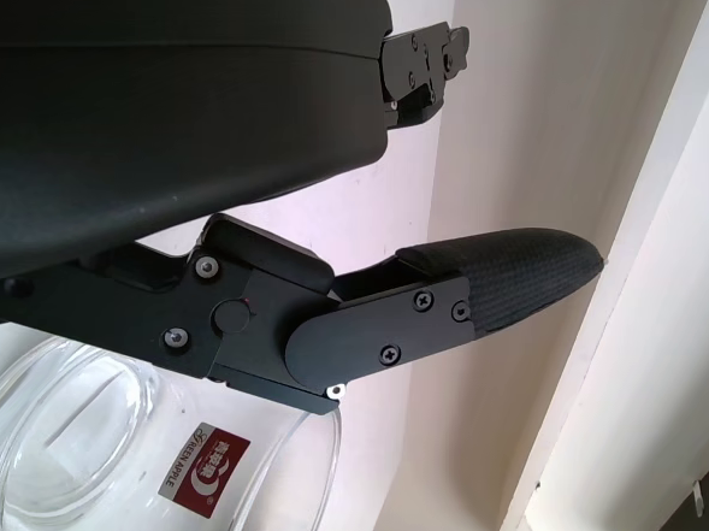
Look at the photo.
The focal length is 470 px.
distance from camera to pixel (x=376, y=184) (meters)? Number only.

0.415

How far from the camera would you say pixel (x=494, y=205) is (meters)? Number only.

0.580

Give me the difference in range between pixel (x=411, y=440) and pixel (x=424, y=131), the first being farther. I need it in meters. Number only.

0.405

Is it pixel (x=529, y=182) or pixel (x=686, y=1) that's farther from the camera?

pixel (x=529, y=182)

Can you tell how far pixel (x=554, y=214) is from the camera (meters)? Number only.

0.557

